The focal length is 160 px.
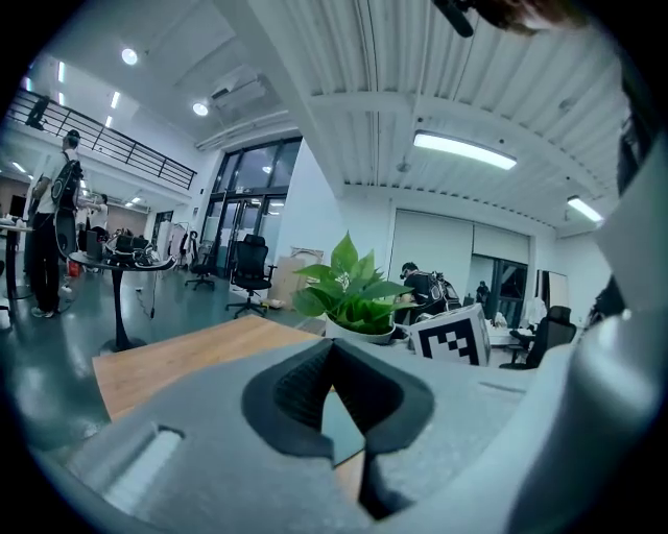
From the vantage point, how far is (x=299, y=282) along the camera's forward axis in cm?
296.1

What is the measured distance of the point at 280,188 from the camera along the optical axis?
369.3cm

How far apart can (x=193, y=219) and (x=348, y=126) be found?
5355mm

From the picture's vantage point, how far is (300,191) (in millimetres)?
3319

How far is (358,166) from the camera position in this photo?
2.319 metres

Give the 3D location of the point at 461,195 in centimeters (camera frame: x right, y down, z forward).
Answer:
(248.2, -134.5, 242.2)

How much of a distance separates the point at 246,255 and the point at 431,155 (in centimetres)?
305.7

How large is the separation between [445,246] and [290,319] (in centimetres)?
317.8

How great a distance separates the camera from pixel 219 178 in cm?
430.1

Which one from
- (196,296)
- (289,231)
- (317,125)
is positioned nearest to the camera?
(317,125)

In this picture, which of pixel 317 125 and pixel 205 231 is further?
pixel 205 231

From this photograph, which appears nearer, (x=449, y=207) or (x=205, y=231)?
(x=449, y=207)

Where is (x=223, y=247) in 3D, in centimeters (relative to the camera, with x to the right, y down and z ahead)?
(-324.5, -50.0, 409.0)

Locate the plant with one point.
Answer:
(349, 292)

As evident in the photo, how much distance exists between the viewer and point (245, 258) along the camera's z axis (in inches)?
89.34

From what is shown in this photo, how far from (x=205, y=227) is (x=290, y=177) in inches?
133.50

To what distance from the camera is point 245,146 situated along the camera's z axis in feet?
13.384

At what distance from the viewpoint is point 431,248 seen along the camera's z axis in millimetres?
2800
